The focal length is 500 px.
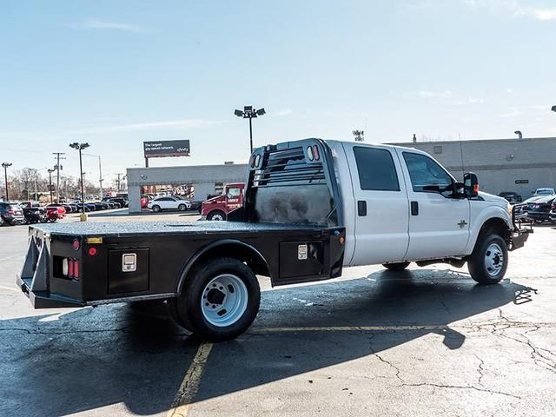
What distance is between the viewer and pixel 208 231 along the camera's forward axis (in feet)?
16.8

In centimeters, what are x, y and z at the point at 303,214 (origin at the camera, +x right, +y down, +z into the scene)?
(35, 8, 680)

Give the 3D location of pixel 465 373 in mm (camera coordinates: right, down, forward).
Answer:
(1617, 1429, 4340)

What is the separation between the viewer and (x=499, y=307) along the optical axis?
6.81 metres

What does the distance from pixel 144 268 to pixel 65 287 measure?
737 mm

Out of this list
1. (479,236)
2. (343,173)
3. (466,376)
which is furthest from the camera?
(479,236)

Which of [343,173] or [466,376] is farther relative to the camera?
[343,173]

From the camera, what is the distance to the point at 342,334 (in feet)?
18.4

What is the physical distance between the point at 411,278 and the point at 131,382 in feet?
21.0

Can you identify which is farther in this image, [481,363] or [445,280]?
[445,280]

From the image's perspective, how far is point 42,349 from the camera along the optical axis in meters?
5.21

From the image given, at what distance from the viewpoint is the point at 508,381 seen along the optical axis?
4.15 m

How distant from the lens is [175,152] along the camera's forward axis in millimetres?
78688

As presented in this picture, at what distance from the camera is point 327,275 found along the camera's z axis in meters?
6.04

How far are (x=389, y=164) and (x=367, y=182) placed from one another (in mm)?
583

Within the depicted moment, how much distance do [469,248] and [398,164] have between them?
2.03 meters

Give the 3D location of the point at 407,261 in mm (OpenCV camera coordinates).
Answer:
(1859, 757, 7242)

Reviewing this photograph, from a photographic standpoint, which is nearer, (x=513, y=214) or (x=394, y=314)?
(x=394, y=314)

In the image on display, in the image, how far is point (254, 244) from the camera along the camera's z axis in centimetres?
543

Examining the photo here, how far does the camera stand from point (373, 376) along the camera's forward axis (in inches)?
170

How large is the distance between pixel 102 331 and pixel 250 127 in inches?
1052

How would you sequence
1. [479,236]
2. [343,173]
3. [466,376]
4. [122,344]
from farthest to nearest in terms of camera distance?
[479,236] → [343,173] → [122,344] → [466,376]

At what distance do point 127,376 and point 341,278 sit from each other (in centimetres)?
578
